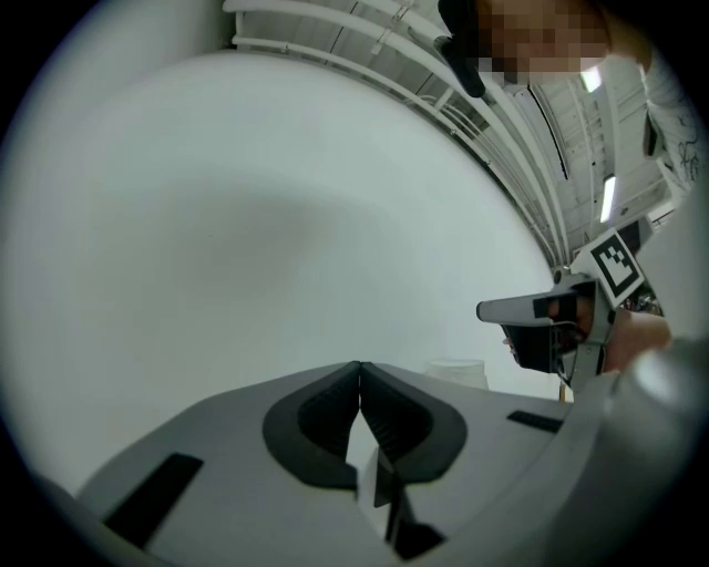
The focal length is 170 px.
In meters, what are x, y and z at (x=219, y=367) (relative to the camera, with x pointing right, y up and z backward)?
(-0.106, -0.067, -0.102)

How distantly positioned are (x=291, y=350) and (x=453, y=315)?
225mm

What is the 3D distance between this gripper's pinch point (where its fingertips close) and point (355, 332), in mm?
51

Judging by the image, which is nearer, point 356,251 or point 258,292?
point 258,292

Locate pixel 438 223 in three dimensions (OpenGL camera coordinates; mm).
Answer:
(153, 109, -281)

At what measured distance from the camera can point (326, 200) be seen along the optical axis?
0.190 meters

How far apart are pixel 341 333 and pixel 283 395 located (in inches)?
3.93

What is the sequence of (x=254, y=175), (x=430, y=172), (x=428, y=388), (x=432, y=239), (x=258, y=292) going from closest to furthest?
(x=428, y=388) < (x=258, y=292) < (x=254, y=175) < (x=432, y=239) < (x=430, y=172)

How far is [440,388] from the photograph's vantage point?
0.209ft

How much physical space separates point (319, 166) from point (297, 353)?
233 millimetres

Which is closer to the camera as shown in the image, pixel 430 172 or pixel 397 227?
pixel 397 227

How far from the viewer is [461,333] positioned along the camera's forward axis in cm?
22.6

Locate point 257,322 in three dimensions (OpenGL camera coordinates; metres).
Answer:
(-0.081, -0.034, -0.126)

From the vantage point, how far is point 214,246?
12.4cm

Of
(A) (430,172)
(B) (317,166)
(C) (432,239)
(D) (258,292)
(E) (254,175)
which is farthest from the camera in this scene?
(A) (430,172)

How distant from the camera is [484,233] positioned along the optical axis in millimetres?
377

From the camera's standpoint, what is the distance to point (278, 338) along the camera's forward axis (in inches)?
5.11

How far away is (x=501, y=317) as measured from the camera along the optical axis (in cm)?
12.8

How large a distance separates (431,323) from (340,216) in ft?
0.585

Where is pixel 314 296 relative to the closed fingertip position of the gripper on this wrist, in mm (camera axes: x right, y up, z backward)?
(-46, 40, -43)

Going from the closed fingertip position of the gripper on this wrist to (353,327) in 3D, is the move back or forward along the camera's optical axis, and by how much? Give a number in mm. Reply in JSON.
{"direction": "forward", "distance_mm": 51}

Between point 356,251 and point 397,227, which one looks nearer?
point 356,251

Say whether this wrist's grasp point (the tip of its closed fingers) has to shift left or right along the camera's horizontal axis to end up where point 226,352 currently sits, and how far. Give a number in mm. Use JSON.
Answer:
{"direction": "left", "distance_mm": 110}

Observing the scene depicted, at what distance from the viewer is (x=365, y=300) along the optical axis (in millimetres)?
175

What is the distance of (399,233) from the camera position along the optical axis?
22.7 cm

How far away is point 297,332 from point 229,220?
12.6 centimetres

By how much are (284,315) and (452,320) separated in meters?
0.226
